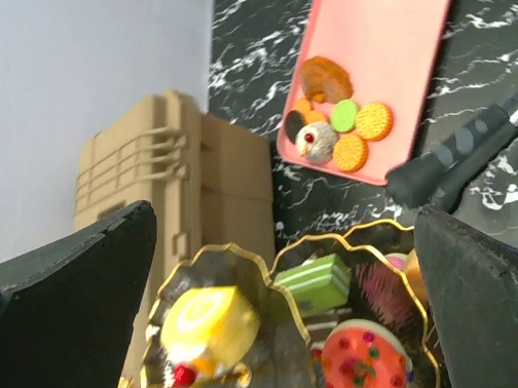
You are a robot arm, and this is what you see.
the green cake horizontal side vs hand ... right
the small orange pastry seen at (373, 127) left/right of gripper ... right
the tan toolbox seen at (176, 159) forward distance from tips along the gripper's pointing direction (centimeters) ... 24
